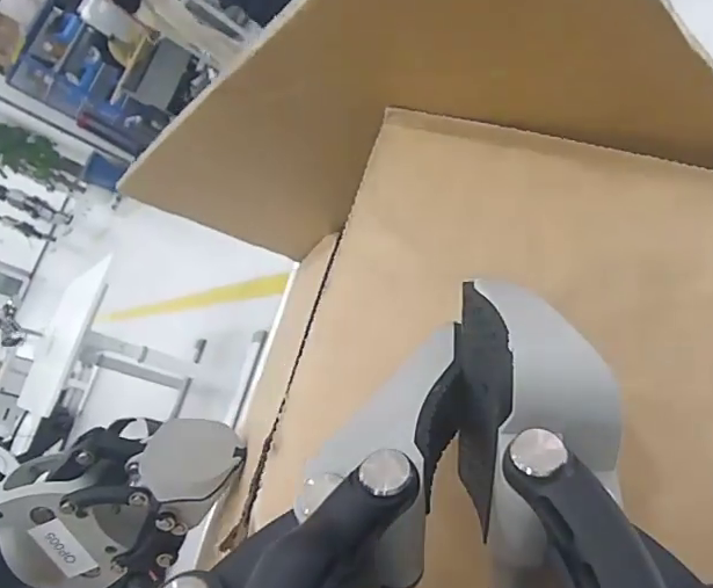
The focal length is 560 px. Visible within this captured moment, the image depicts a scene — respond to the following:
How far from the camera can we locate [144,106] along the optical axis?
5653 mm

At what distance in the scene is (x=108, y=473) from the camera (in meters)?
0.300

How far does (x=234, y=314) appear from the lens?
2.828 meters

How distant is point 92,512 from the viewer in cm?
29.4

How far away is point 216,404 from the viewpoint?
257.4 cm

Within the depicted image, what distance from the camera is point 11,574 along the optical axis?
30.1 centimetres

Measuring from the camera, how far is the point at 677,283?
13.7 centimetres

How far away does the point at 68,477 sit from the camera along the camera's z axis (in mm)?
298
